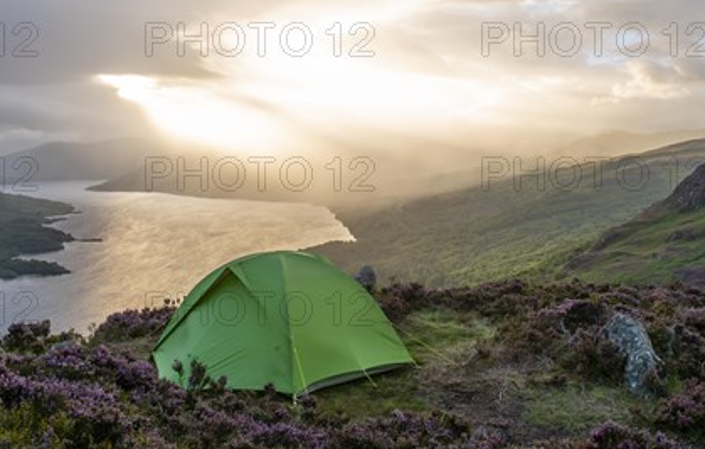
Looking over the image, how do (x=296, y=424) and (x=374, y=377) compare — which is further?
(x=374, y=377)

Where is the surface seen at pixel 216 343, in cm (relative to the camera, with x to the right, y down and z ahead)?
(-387, 339, 1645)

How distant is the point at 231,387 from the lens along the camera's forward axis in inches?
596

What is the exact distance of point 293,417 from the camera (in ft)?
42.1

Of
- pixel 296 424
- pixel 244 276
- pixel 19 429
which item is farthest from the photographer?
pixel 244 276

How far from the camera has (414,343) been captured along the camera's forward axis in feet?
64.1

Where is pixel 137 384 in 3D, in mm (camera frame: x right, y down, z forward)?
(-4212, 3128, 11266)

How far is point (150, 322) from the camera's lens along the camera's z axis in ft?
72.8

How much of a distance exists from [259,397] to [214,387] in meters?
1.49

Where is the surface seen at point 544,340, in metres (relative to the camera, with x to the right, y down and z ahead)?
(5.59, 3.41, 17.80)

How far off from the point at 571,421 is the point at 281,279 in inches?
326

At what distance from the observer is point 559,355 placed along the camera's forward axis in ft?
55.6

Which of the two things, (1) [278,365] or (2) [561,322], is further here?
(2) [561,322]

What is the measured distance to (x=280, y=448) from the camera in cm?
1013

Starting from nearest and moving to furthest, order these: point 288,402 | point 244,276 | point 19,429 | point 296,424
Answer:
point 19,429 → point 296,424 → point 288,402 → point 244,276

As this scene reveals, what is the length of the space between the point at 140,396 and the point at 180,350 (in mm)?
6791

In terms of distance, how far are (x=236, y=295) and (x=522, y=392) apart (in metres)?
8.28

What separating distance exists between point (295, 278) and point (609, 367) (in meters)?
8.70

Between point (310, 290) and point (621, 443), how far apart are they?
29.6ft

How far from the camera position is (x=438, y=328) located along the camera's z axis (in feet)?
70.0

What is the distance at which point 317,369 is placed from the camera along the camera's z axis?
51.2 feet

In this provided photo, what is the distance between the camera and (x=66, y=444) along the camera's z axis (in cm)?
698
